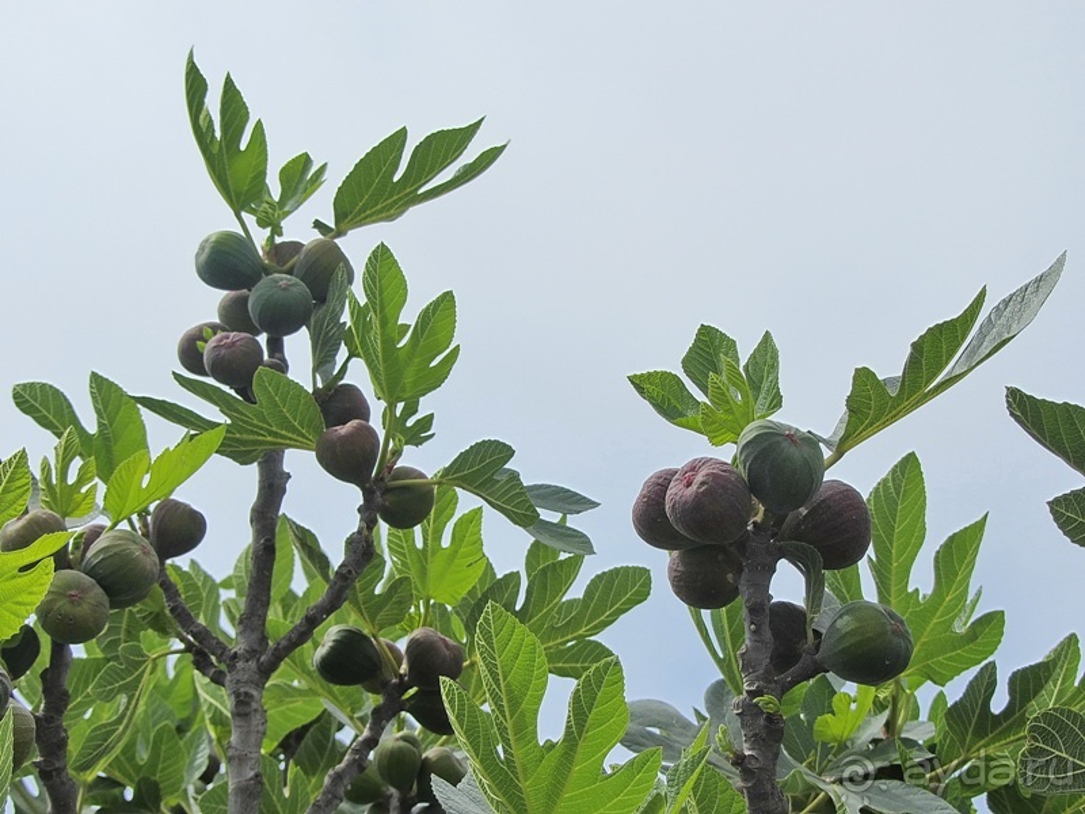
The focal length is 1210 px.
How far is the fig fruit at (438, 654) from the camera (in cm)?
249.6
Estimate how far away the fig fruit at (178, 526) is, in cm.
242.8
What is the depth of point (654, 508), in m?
1.852
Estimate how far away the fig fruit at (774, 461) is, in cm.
172.7
